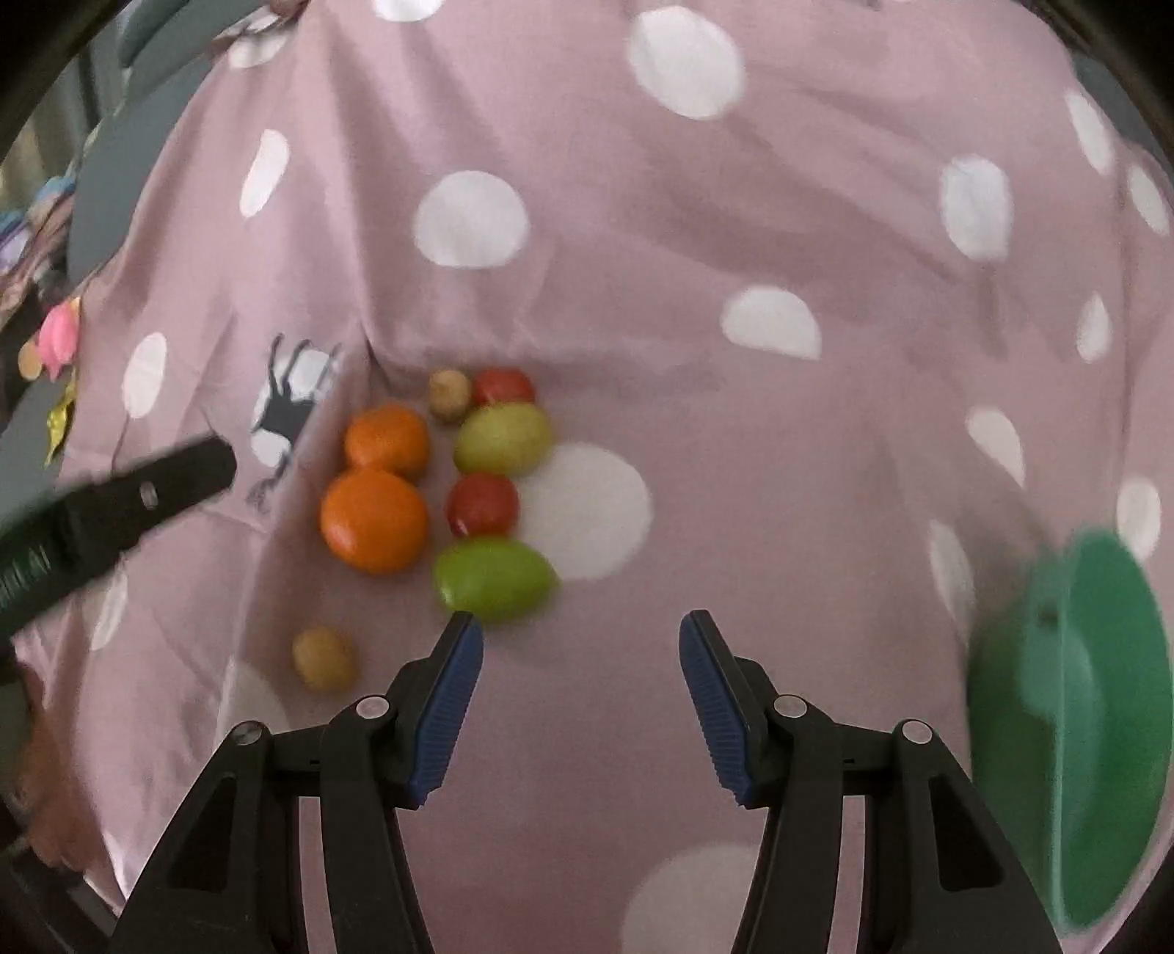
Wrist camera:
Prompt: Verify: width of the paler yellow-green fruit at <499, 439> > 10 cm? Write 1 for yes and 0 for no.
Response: 0

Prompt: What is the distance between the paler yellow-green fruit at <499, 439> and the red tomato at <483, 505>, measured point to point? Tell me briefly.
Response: Around 3 cm.

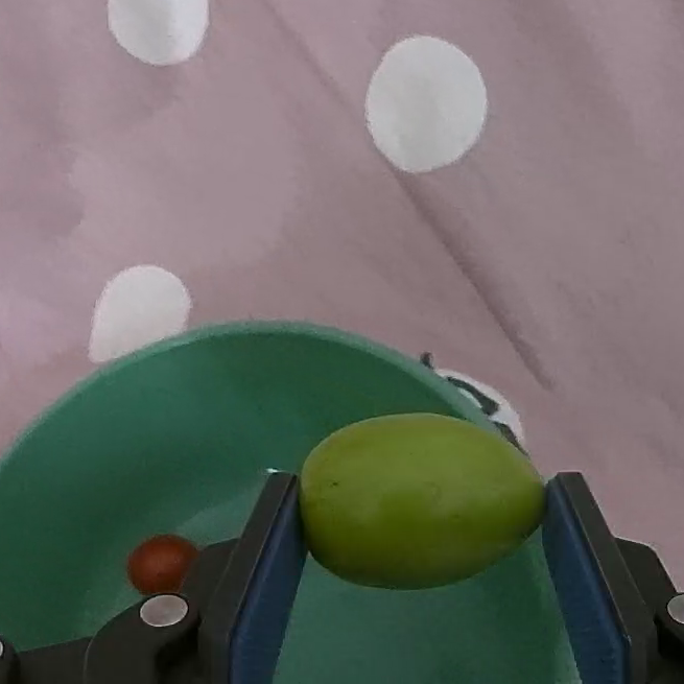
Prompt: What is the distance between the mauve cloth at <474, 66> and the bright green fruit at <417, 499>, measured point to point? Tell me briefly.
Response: Around 25 cm.

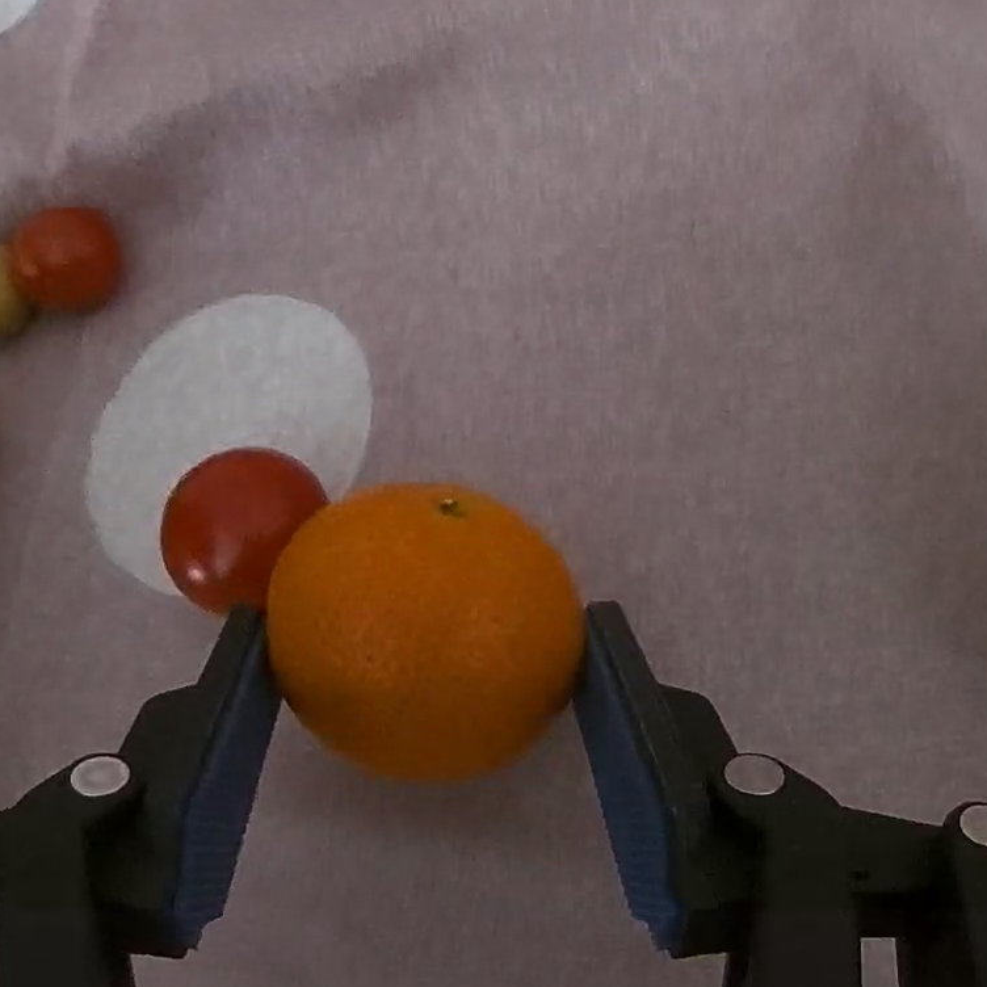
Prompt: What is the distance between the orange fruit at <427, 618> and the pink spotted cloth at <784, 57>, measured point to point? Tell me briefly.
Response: Around 13 cm.

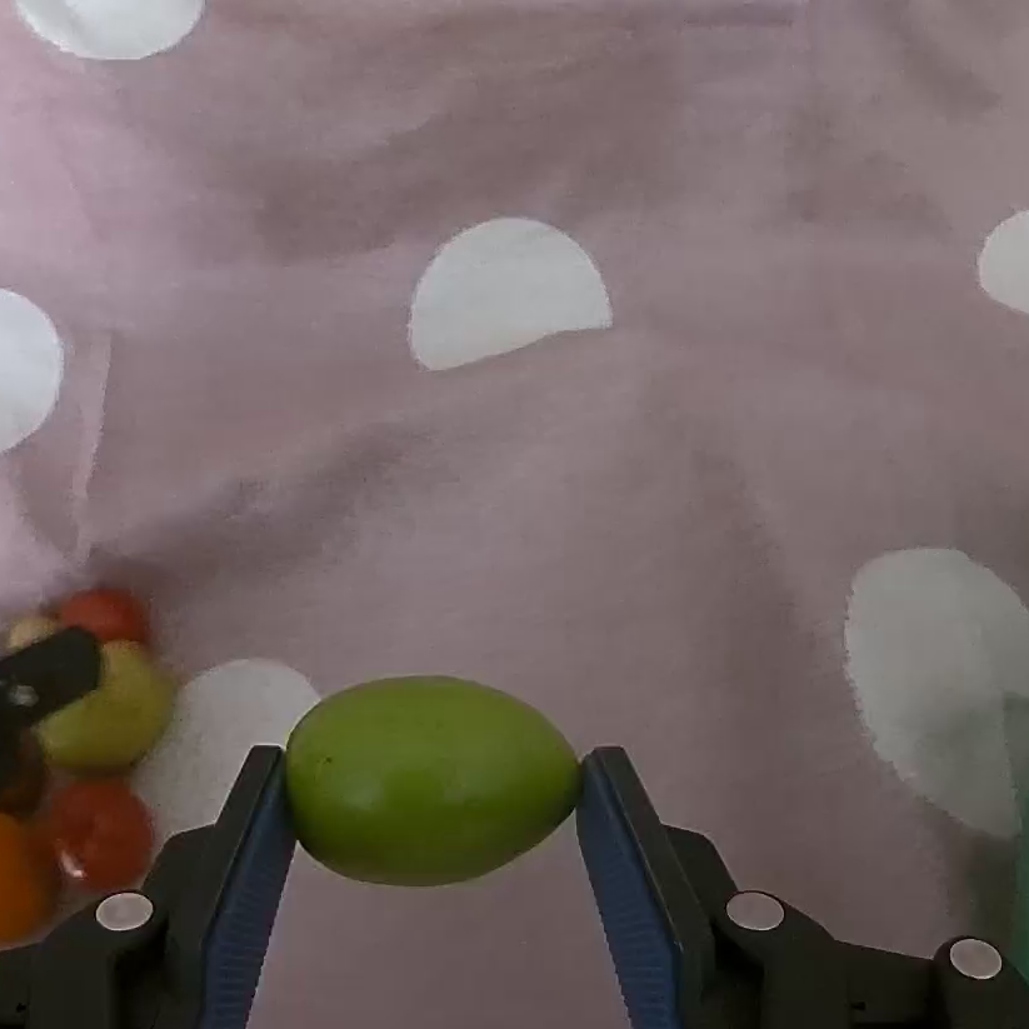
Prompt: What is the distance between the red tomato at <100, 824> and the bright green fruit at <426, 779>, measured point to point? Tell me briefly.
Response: Around 13 cm.

